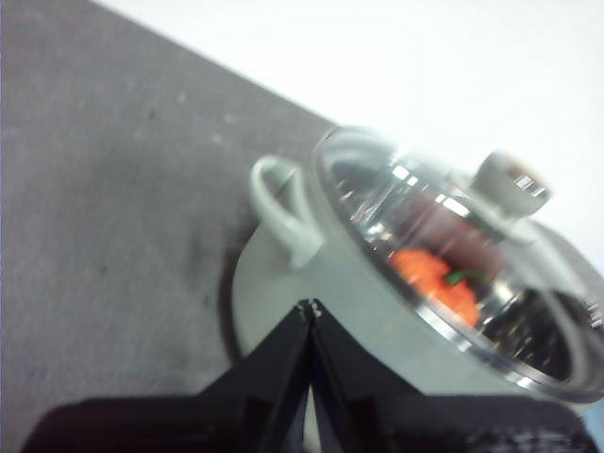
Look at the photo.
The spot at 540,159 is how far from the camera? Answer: It's 0.97 meters away.
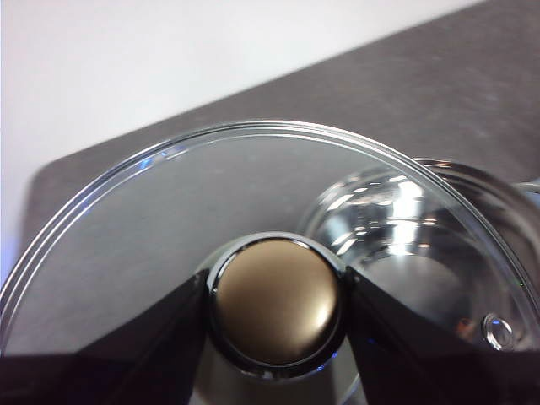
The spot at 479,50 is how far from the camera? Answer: It's 0.74 meters away.
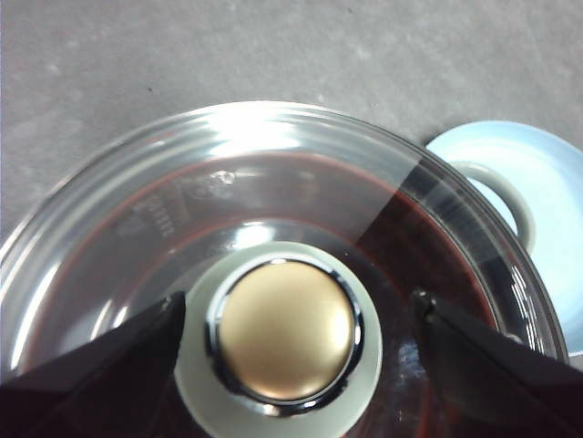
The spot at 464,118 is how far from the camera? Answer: It's 0.40 meters away.
